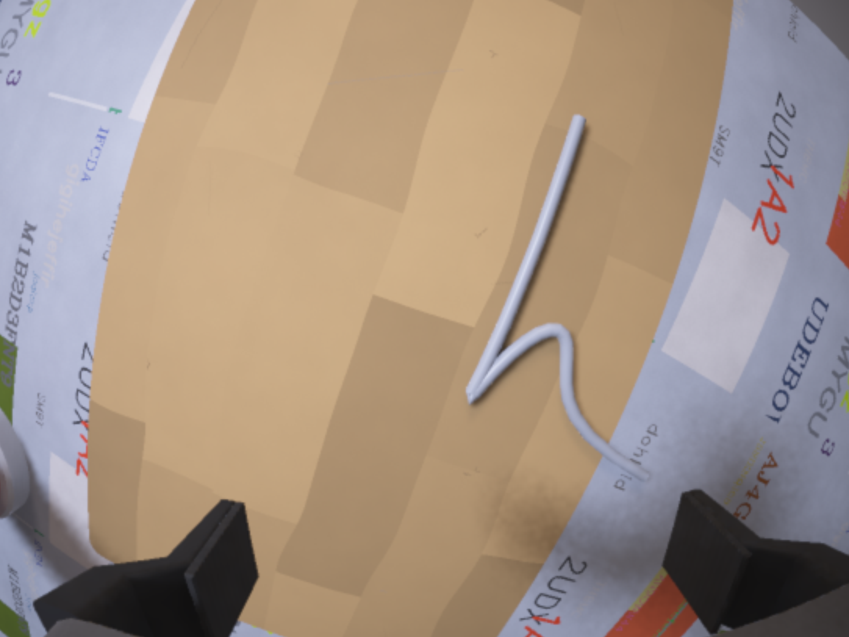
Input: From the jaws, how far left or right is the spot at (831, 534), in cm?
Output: 30.6 centimetres right
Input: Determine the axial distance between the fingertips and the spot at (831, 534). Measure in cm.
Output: 11.8 centimetres
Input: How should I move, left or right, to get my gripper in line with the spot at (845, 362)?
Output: right
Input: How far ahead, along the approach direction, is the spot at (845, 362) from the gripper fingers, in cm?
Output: 11.6 centimetres
